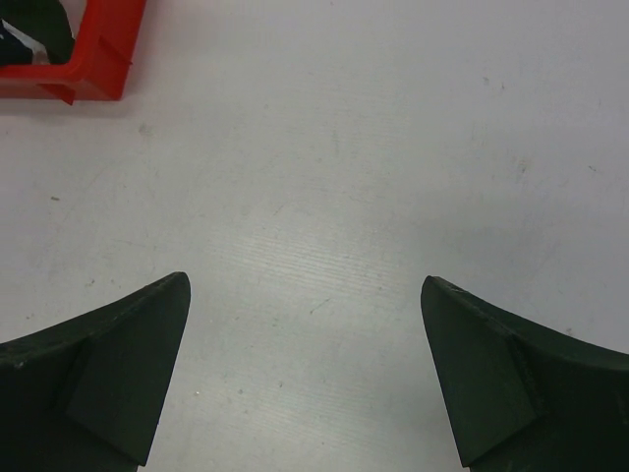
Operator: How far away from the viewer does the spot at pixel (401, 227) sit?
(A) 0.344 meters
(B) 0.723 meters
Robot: A
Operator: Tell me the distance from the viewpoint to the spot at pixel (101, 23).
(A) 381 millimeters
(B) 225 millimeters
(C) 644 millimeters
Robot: A
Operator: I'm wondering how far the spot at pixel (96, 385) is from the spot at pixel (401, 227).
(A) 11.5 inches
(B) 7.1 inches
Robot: A
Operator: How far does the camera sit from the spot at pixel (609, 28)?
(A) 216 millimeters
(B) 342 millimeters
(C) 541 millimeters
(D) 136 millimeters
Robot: B
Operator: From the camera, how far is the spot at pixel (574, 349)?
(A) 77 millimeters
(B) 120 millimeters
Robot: A
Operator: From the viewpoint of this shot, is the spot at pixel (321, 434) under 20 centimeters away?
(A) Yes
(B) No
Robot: B
